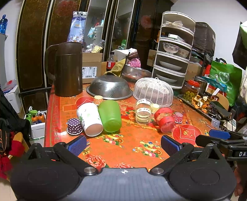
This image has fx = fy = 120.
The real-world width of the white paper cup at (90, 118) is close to 56 millimeters.
